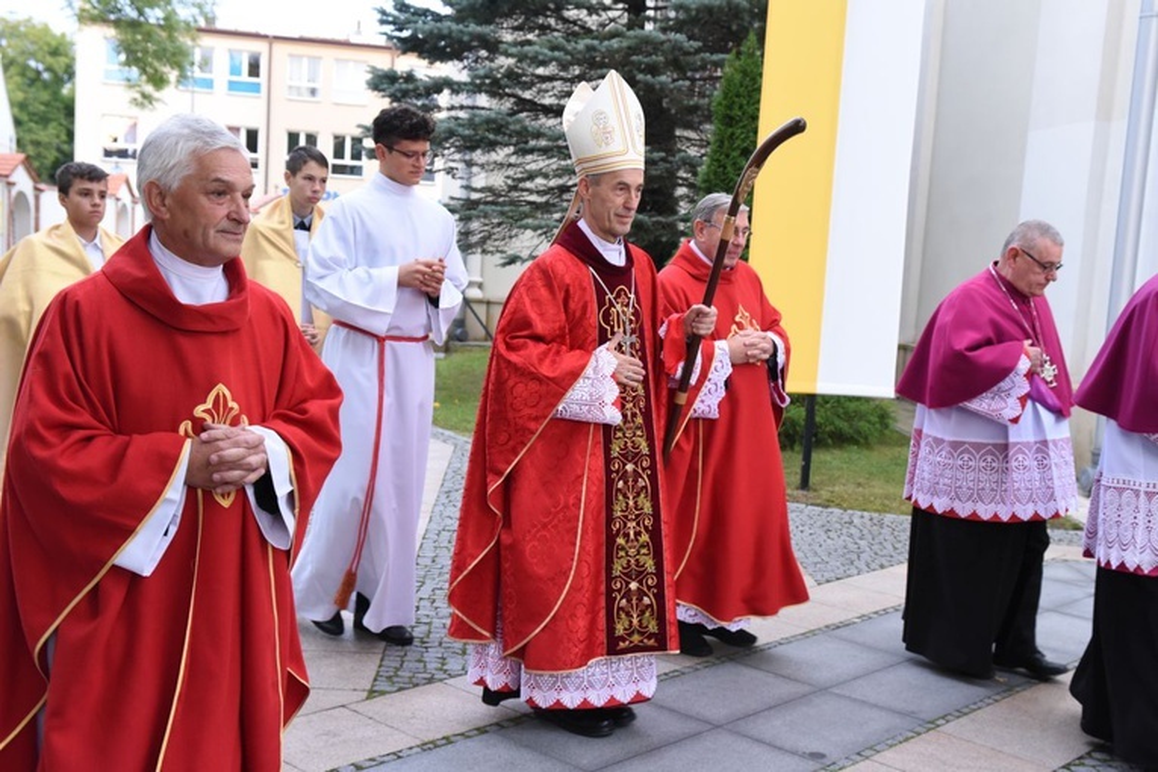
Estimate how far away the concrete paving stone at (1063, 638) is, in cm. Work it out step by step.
Edge pixels: (1066, 614), (1067, 664)
Real size ≈ 27.0 cm
Apparent size = √((1067 - 1066)² + (664 - 614)²) = 50 px
Focal length ≈ 1140 px
Depth = focal length · real size / apparent size = 1140 · 27.0 / 50 = 615.6 cm
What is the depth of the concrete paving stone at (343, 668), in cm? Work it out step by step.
Edge pixels: (306, 663), (379, 661)
Real size ≈ 31.2 cm
Apparent size = √((379 - 306)² + (663 - 661)²) = 73 px
Depth = focal length · real size / apparent size = 1140 · 31.2 / 73 = 487.2 cm
